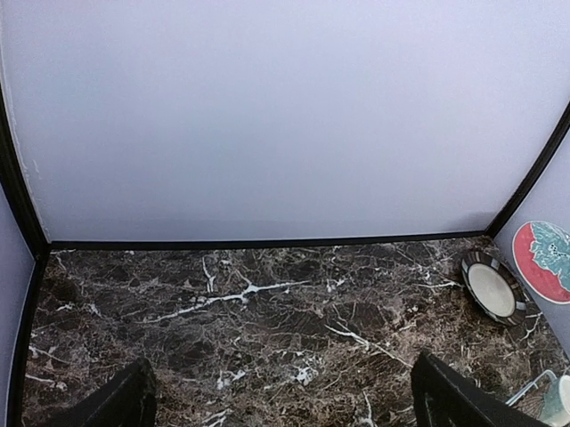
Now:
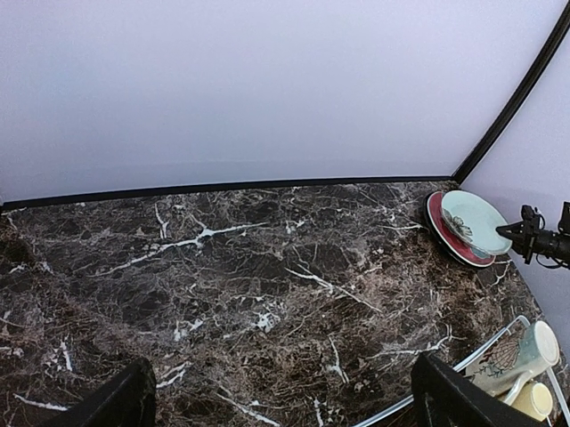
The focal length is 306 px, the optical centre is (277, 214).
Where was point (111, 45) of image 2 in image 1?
[169, 107]
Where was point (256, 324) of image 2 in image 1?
[296, 377]
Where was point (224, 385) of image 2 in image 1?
out of view
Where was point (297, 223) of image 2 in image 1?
[337, 282]
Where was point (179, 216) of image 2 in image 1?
[225, 271]
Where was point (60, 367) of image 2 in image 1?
hidden
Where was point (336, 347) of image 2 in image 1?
[369, 401]
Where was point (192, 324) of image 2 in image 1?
[235, 374]
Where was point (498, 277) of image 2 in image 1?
[528, 330]
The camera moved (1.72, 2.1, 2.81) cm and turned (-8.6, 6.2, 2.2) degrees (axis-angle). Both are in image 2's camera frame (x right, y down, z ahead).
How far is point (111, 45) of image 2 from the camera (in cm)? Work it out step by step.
Match in image 1: (169, 107)
Lens distortion: too large to triangulate
Depth by eye ≈ 30.0 cm
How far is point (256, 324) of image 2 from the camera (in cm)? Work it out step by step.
Match in image 1: (296, 377)
Lens distortion: too large to triangulate
Depth by eye ≈ 38.9 cm
